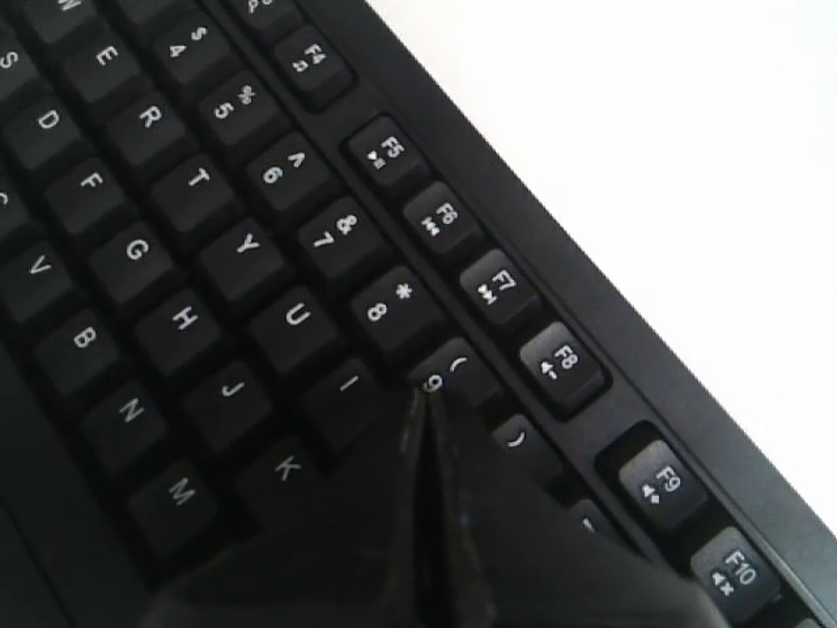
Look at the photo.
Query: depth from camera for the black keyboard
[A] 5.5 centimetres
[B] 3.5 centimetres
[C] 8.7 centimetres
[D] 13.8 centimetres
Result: [D]
